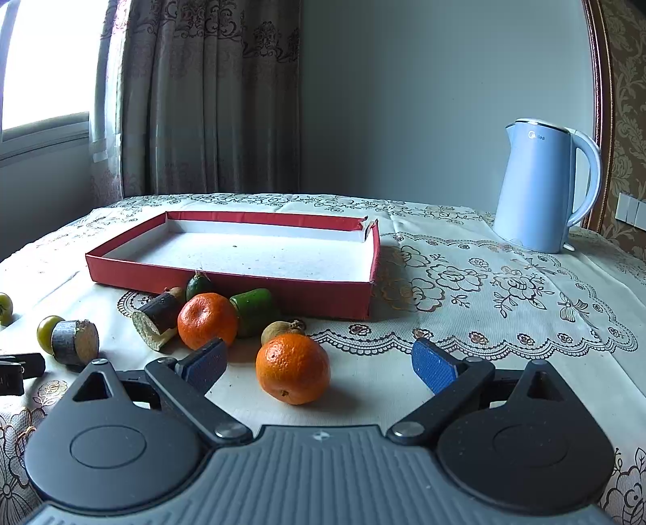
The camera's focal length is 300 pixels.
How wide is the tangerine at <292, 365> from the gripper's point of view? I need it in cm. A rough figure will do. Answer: 4 centimetres
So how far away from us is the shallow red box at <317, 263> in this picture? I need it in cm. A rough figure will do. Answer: 35 centimetres
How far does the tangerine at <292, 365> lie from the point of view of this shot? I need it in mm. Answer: 152 millimetres
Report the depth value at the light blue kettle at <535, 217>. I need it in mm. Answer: 414 millimetres
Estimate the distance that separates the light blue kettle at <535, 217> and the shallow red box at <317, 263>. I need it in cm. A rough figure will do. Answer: 38 centimetres
